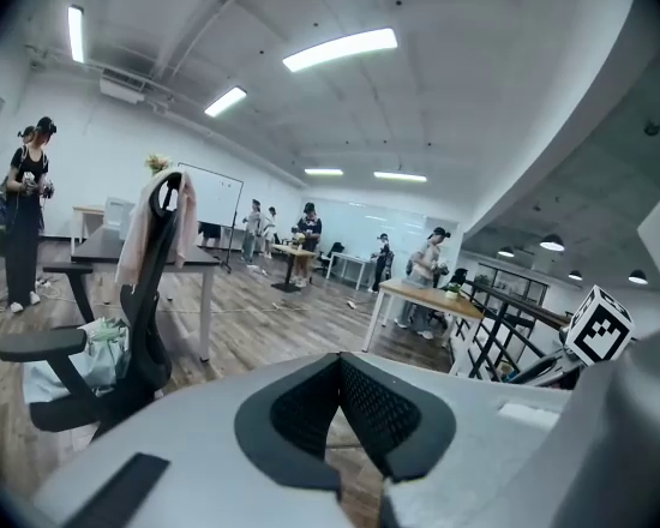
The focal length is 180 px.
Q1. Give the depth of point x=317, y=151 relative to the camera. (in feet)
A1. 16.7

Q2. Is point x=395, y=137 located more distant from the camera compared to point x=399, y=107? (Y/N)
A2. Y.

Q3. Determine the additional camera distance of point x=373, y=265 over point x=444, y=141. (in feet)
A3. 6.5

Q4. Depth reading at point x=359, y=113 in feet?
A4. 10.2

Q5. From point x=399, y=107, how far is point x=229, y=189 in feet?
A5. 11.7

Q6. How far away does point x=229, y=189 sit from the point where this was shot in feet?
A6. 10.2

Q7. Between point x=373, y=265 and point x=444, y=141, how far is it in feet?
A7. 11.6

